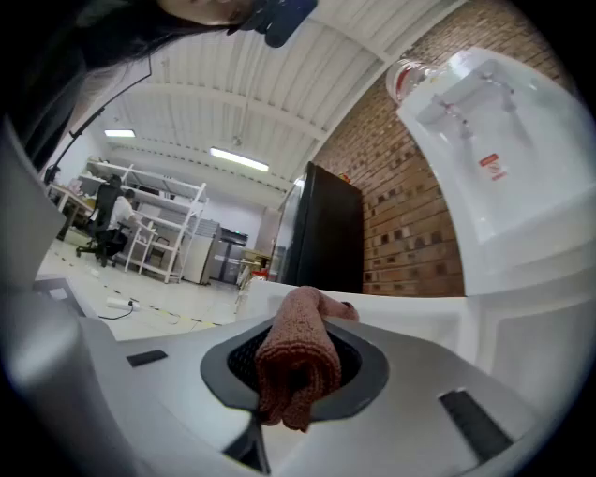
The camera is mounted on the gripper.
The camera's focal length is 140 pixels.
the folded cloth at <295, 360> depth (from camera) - 4.9 centimeters.
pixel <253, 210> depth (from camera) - 429.7 centimeters.
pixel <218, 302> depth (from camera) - 176.7 centimeters.
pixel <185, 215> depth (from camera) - 267.7 centimeters.
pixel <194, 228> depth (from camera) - 285.3 centimeters.
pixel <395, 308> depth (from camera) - 12.7 centimeters.
